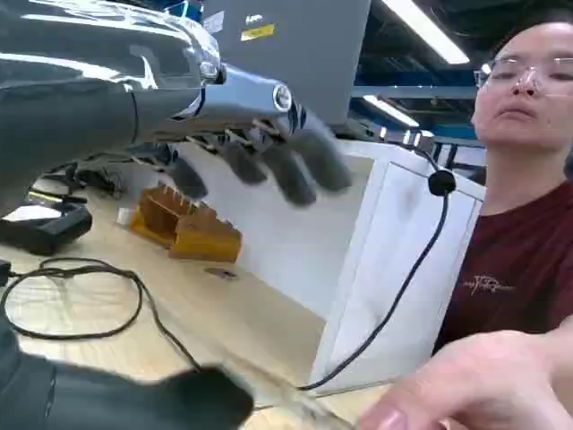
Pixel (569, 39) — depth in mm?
593
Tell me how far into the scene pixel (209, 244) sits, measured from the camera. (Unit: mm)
795
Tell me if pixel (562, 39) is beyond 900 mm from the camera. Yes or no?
No
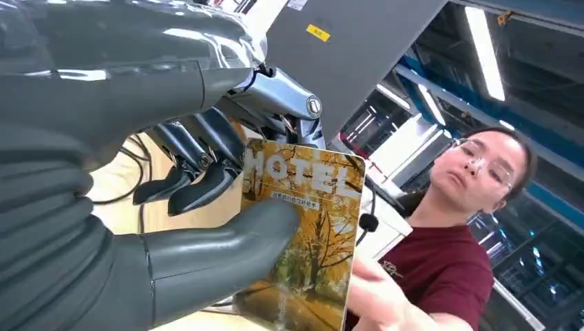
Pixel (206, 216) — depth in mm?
599
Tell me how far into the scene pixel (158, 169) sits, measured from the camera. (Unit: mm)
595
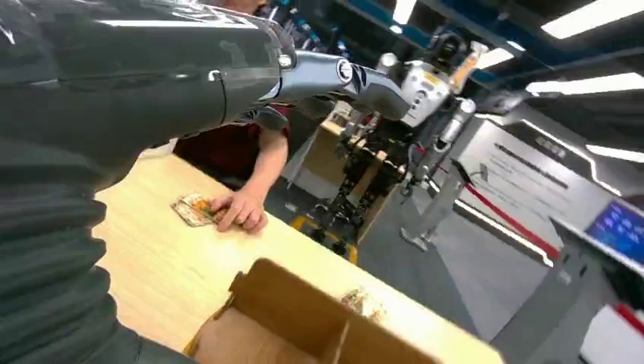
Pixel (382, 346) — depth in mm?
265
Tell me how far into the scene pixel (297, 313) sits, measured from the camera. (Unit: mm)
271
